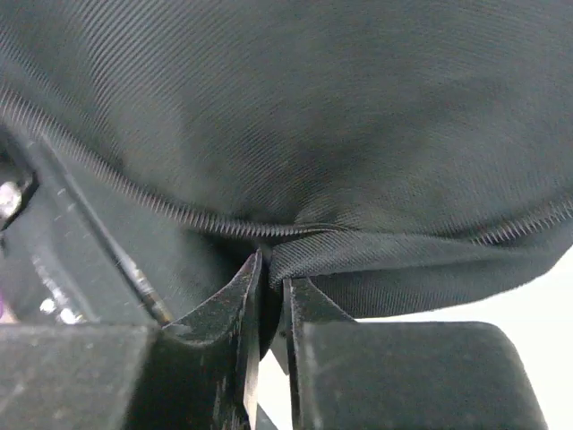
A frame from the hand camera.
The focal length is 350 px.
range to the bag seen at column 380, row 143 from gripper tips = 65 mm.
